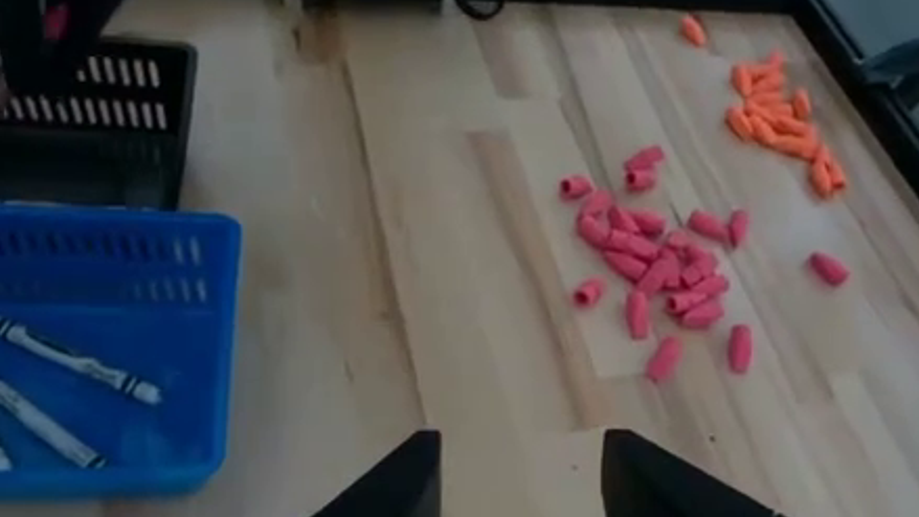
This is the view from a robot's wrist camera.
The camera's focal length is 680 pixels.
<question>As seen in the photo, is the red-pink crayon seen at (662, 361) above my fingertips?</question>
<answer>Yes.</answer>
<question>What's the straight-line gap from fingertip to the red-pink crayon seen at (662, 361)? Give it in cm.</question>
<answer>Approximately 26.4 cm.</answer>
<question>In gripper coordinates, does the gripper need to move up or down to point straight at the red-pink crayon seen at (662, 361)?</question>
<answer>Down.</answer>
